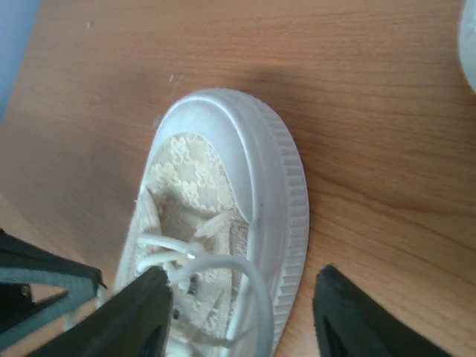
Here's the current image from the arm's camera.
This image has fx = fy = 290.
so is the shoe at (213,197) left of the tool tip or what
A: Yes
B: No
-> A
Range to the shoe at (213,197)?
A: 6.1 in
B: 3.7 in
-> A
